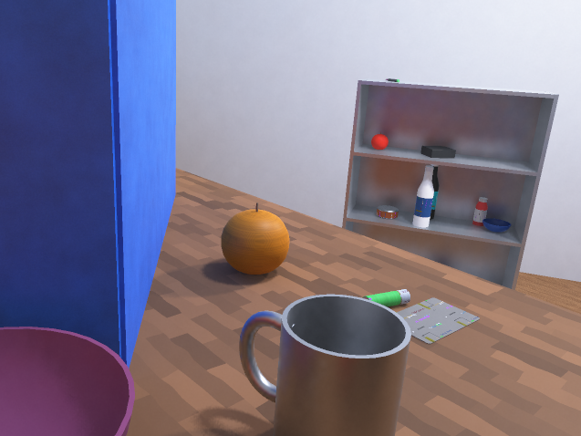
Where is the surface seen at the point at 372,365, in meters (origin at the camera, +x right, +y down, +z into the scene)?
(0.042, 0.076, 0.268)

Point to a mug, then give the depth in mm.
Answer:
(333, 389), 272 mm

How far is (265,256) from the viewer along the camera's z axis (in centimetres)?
54.4

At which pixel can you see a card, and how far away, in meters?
(435,319), 0.506 meters

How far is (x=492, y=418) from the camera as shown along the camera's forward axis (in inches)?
14.64

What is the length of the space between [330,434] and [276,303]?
23.9 cm

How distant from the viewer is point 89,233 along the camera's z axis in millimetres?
338

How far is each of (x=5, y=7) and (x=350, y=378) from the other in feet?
0.927

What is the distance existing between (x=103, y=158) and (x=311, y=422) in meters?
0.202

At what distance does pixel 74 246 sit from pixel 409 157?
1.733 m

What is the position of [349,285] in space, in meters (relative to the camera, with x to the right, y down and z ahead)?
(0.064, 0.074, 0.567)

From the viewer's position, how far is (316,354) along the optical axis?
0.886ft

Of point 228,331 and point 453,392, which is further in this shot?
point 228,331

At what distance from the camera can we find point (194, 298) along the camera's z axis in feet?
1.673

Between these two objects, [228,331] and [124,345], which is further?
[228,331]

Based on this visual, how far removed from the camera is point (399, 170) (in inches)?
85.45

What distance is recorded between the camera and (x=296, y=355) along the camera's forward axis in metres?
0.279

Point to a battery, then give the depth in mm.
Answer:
(390, 297), 519 mm

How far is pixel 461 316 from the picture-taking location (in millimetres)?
518
